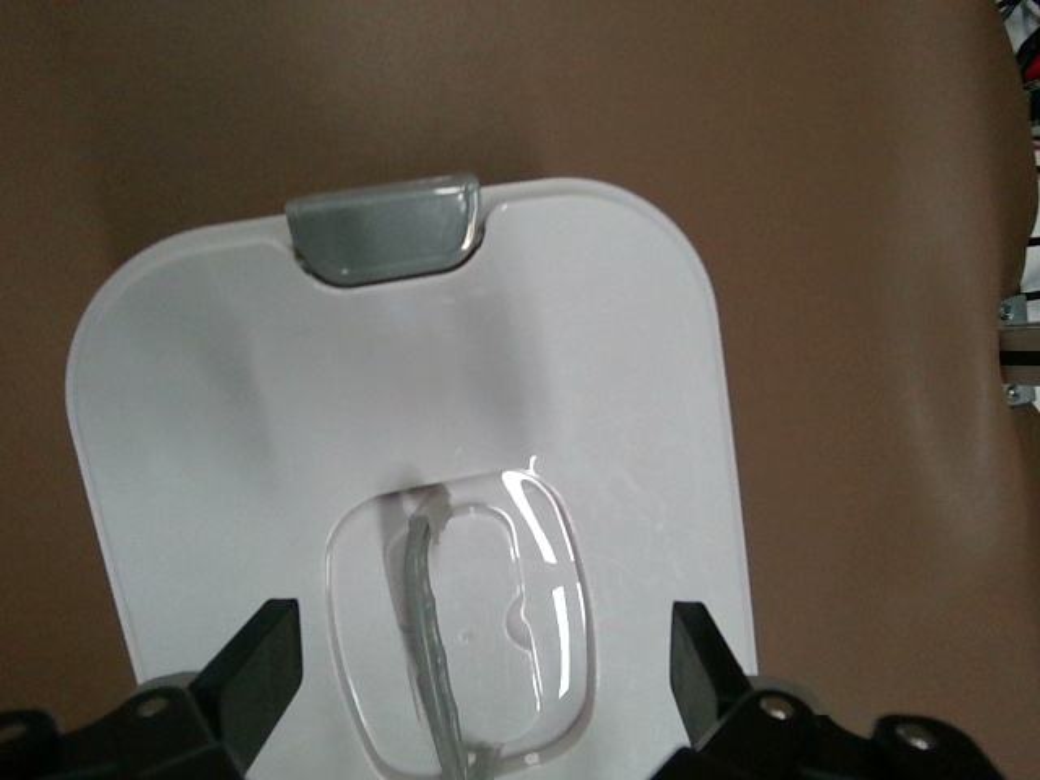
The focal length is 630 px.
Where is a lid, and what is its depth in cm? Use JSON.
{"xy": [268, 415], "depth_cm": 22.5}
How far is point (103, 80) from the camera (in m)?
0.344
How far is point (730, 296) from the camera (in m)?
0.420
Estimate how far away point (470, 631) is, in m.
0.248
